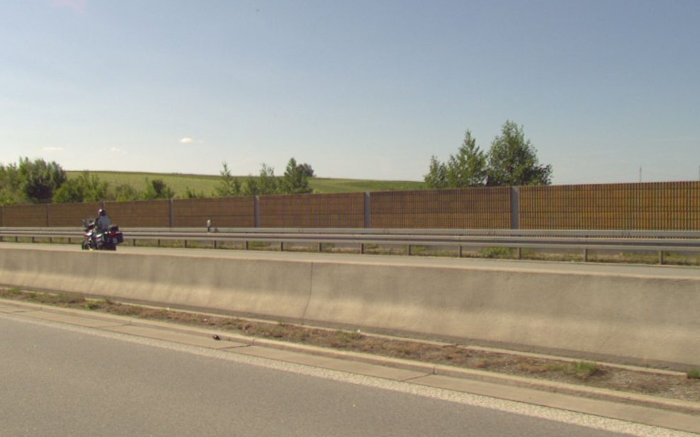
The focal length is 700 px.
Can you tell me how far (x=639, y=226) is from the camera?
70.2 ft

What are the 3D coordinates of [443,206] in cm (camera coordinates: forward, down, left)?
(2528, -42, -327)

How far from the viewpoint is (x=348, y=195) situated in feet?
91.0

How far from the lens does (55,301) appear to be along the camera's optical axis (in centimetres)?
1182

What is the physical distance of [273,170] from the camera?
3847 centimetres

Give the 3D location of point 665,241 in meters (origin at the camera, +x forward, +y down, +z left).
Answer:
(19.29, 0.56, -8.30)

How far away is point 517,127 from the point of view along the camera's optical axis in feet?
96.6

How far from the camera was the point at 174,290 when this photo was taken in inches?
427

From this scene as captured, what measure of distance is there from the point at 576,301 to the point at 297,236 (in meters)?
22.8

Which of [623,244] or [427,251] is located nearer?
[623,244]

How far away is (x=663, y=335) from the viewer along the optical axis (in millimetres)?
6634

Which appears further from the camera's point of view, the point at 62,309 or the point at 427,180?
the point at 427,180

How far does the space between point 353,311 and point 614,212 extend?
50.3 ft

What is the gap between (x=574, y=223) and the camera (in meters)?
22.6

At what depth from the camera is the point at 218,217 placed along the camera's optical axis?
3242 cm

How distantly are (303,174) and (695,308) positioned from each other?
30.9 metres

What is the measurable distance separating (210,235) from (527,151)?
13.8 m

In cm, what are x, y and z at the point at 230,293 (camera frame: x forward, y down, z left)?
(1008, 106, 173)

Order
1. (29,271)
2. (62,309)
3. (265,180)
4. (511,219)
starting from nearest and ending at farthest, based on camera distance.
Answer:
(62,309) < (29,271) < (511,219) < (265,180)

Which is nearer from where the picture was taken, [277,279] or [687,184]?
[277,279]

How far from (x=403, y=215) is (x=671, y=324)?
1973 centimetres

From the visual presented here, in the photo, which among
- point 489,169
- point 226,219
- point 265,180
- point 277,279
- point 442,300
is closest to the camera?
point 442,300

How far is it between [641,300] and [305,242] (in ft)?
67.3
